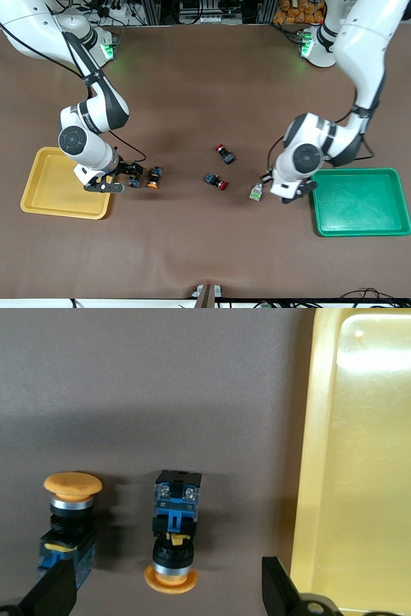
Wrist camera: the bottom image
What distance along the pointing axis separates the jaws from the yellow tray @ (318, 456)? 3.7 cm.
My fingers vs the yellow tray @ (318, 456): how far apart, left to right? 9.1 cm right.
